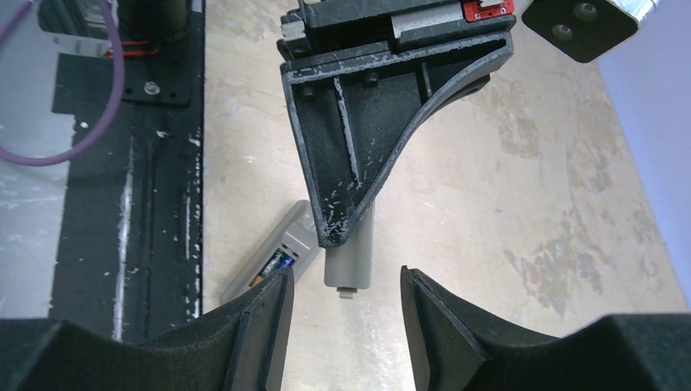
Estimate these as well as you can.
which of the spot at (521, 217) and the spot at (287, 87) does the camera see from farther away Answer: The spot at (521, 217)
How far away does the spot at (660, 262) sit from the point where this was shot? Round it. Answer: 56 centimeters
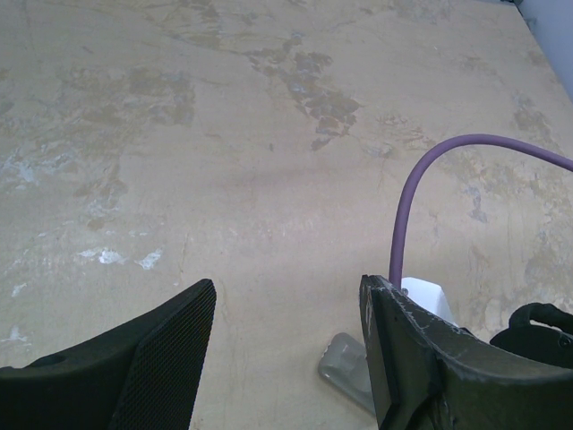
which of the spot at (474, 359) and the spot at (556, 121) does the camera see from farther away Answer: The spot at (556, 121)
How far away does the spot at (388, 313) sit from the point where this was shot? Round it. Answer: 11 centimeters
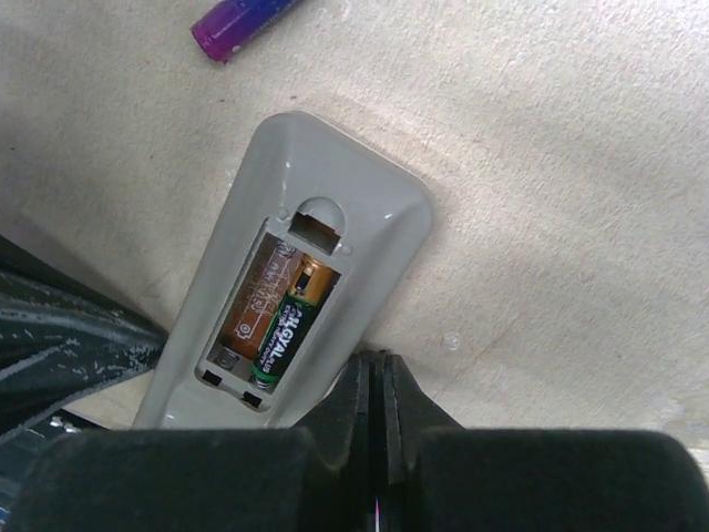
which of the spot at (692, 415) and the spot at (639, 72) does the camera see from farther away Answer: The spot at (692, 415)
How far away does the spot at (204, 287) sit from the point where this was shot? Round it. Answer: 13 centimeters
